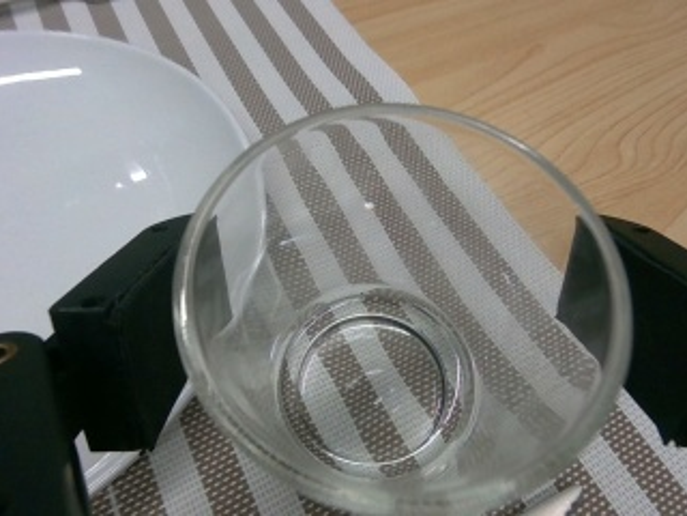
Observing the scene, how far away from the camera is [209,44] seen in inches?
9.19

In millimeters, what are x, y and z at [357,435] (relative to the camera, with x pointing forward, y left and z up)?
(127, -4, -48)

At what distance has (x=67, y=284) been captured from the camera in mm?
165

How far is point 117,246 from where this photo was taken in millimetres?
172

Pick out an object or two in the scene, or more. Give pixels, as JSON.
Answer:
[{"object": "clear glass", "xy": [400, 312]}]

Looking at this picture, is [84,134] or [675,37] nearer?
[84,134]

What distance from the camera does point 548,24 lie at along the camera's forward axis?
9.82 inches

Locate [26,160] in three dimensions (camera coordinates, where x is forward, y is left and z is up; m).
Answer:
(0.191, 0.126, 0.039)

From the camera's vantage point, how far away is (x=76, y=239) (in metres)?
0.17

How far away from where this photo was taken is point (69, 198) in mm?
183

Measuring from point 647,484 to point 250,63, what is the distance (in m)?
0.23

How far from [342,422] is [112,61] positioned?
0.18 metres

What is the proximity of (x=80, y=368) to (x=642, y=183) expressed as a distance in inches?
8.47

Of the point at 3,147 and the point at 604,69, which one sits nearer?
the point at 3,147

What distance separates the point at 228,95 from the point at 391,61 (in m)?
0.08

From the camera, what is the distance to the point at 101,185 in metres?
0.19

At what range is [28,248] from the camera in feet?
0.57
